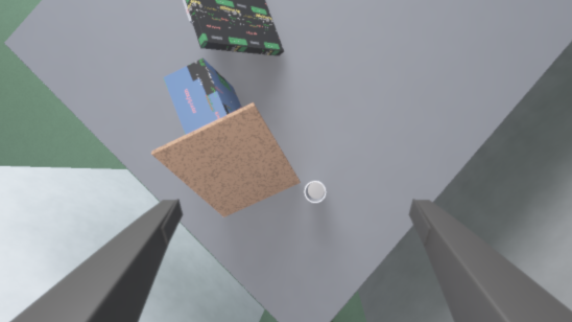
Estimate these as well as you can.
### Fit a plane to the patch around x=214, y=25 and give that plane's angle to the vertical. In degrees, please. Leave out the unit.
41

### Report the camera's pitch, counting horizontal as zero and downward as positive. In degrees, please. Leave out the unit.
82

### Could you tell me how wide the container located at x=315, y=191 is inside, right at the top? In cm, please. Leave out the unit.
2.9

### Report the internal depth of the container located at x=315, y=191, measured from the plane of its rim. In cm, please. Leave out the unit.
4.5

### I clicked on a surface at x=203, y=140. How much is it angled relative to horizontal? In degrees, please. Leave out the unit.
54

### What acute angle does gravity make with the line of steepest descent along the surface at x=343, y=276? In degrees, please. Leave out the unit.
90

